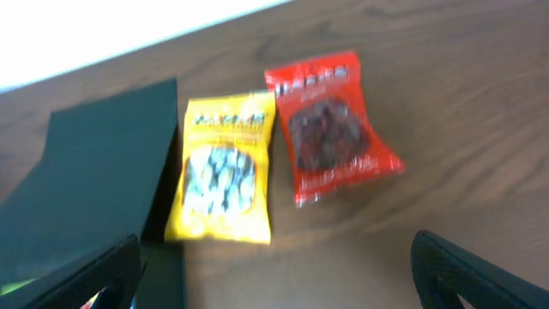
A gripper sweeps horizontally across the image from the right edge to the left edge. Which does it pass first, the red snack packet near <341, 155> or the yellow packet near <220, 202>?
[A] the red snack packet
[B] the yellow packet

[A] the red snack packet

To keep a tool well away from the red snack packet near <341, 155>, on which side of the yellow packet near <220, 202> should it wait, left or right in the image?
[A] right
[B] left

[B] left

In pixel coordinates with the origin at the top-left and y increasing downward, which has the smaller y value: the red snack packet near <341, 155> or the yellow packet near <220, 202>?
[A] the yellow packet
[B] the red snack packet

[B] the red snack packet

